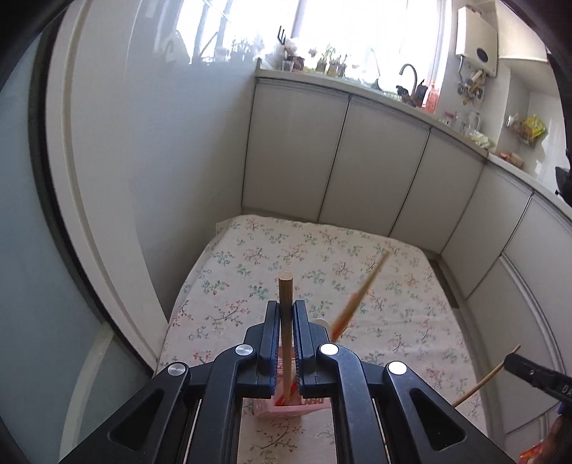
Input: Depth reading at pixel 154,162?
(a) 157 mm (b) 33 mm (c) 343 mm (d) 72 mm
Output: c
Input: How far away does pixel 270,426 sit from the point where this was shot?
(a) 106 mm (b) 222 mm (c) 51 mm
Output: b
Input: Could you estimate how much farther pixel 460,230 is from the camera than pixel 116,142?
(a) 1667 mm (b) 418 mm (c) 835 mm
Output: c
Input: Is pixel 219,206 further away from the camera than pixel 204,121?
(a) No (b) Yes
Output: b
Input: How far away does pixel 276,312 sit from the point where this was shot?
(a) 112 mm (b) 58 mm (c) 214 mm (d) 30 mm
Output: a
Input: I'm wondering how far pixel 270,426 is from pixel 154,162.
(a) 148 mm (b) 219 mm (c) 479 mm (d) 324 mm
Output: c
